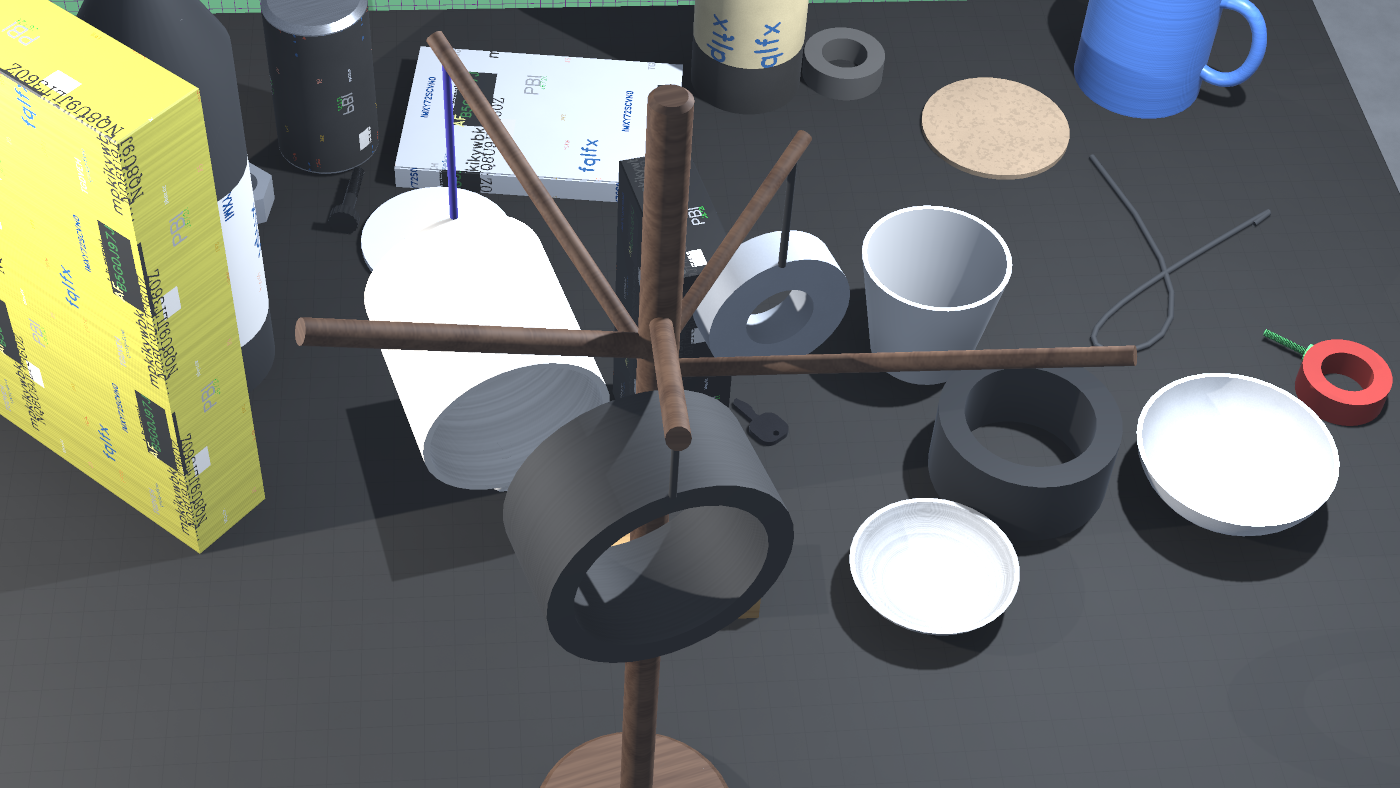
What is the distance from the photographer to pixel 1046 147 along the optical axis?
1.45m

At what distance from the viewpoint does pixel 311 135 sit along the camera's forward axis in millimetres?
1374

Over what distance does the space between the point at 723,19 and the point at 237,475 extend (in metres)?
0.46

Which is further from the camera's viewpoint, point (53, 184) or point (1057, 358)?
point (53, 184)

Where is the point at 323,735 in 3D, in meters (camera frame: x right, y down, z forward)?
(-0.197, 0.178, 1.116)

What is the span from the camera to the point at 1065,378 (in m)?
1.25

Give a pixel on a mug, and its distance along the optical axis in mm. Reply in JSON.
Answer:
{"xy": [1157, 53], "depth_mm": 1439}

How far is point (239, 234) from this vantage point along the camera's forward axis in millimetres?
1189

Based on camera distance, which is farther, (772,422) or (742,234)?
(772,422)

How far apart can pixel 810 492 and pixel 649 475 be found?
1.659ft

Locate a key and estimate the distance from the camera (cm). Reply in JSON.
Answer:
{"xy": [763, 424], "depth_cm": 127.1}

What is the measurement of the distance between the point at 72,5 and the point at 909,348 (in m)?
0.88

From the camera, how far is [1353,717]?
1155 mm

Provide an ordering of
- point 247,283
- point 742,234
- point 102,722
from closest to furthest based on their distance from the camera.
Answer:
1. point 742,234
2. point 102,722
3. point 247,283

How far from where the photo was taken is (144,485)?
1181mm

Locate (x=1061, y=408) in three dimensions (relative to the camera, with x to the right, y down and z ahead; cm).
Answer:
(21.4, 0.9, 126.3)

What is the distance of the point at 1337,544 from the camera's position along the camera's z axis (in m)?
1.24

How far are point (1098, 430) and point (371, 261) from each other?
46.4cm

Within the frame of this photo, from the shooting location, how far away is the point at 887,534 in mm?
1210
